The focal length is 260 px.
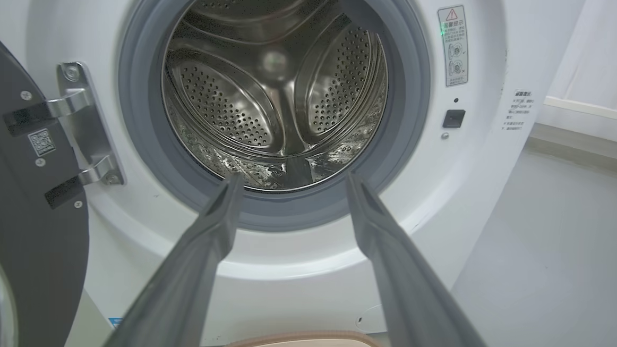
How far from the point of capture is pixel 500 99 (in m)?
0.285

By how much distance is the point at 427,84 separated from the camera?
0.288m

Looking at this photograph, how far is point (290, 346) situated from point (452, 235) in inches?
11.99

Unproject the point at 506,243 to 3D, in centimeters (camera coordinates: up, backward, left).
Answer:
(-21.2, -79.9, -60.5)

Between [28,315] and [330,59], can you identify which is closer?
[28,315]

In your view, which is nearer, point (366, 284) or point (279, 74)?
point (366, 284)

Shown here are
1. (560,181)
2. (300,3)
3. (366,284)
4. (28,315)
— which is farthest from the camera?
(560,181)

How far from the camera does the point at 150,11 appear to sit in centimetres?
22.2

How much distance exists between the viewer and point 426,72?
0.280 meters

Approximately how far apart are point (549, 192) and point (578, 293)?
20.41 inches

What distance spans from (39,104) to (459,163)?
455 mm

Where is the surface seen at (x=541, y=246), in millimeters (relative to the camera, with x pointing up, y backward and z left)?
(-224, -790, -709)

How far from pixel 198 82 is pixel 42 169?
47.6cm

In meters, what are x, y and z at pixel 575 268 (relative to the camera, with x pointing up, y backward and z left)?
(-0.267, -0.720, -0.751)

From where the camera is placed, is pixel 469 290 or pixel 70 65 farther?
pixel 469 290

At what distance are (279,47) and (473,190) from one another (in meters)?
0.533

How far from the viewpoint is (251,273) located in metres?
0.402

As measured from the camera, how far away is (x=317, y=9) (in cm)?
59.4

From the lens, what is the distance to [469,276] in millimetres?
693

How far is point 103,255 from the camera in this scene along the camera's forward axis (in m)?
0.343

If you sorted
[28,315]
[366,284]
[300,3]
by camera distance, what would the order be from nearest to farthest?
[28,315]
[366,284]
[300,3]

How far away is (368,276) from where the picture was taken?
426mm

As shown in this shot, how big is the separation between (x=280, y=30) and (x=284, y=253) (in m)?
0.514
